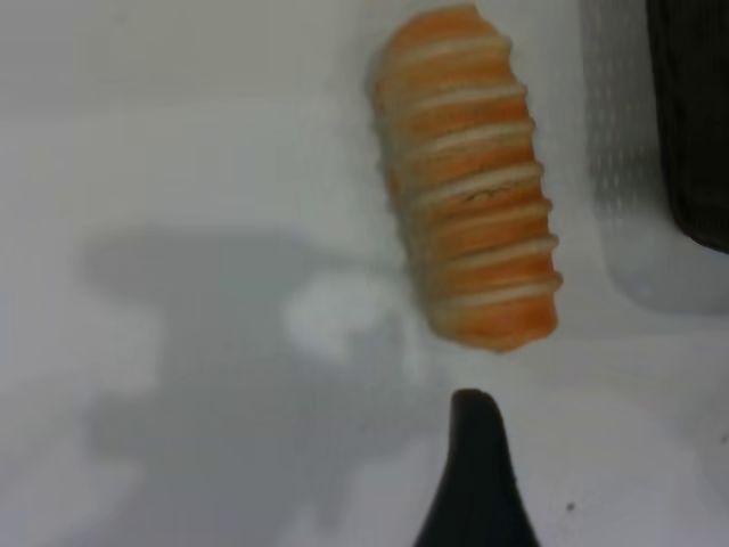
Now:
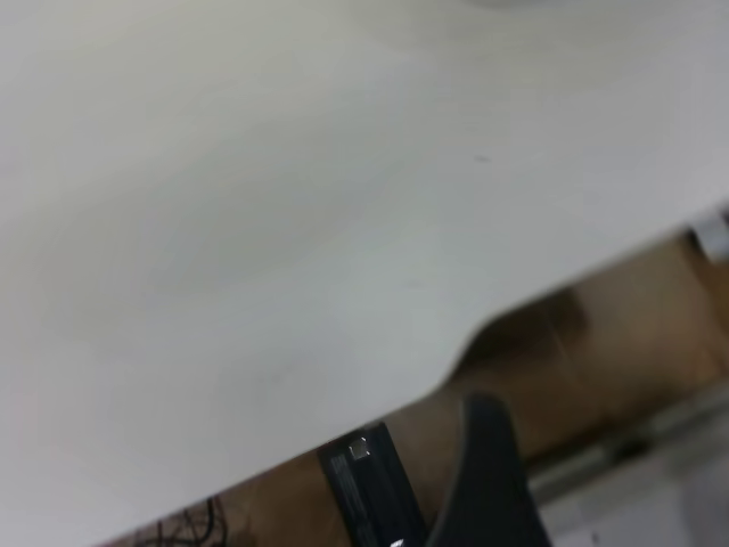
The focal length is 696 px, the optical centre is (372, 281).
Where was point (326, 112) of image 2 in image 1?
[399, 394]
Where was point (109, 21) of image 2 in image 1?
[143, 183]
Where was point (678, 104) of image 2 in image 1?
out of view
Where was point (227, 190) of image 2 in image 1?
[239, 475]
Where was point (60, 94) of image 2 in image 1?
[41, 276]
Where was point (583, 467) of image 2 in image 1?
out of view
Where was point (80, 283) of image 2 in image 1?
out of view
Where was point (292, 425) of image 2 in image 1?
out of view
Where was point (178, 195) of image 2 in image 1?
[171, 467]
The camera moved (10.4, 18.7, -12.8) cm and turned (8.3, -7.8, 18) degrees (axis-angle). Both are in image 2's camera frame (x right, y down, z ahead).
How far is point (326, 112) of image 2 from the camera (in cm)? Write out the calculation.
In image 1: (399, 394)
Lens distortion: small
Corrected for the turn = (399, 394) rotated by (-8.3, 7.8, -18) degrees = (548, 472)
Disparity in y = 472 − 112 = 360 px
Pixels from centre = 472 − 281 = 191 px
Depth = (focal length × move down − pixels from centre × move ahead) / disparity = (696 × 18.7 − 191 × (-12.8)) / 360 = (13015.2 − (-2444.8)) / 360 = 15460 / 360 = 42.9 cm
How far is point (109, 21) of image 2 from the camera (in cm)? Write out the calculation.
In image 1: (143, 183)
Lens distortion: small
Corrected for the turn = (143, 183) rotated by (-8.3, 7.8, -18) degrees = (241, 343)
Disparity in y = 343 − 21 = 322 px
Pixels from centre = 343 − 281 = 62 px
Depth = (focal length × move down − pixels from centre × move ahead) / disparity = (696 × 18.7 − 62 × (-12.8)) / 322 = (13015.2 − (-793.6)) / 322 = 13808.8 / 322 = 42.9 cm
